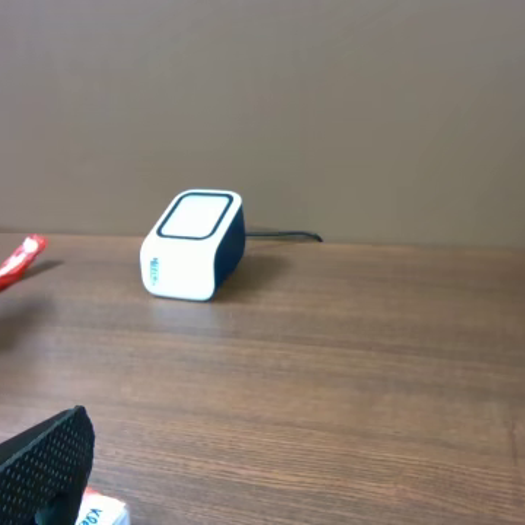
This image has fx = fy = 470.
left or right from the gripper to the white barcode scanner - Left.
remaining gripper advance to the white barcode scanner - 15.4 inches.
